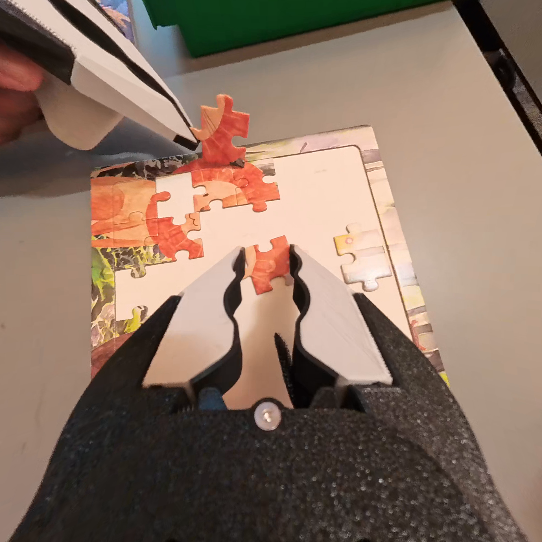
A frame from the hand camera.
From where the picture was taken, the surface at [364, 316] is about 0.08 m away.
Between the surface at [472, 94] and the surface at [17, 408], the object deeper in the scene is the surface at [472, 94].
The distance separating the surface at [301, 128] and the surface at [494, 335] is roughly 0.19 m.
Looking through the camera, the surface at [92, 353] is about 0.15 m away.
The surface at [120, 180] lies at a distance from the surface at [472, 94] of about 0.28 m.
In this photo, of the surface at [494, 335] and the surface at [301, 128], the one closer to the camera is the surface at [494, 335].
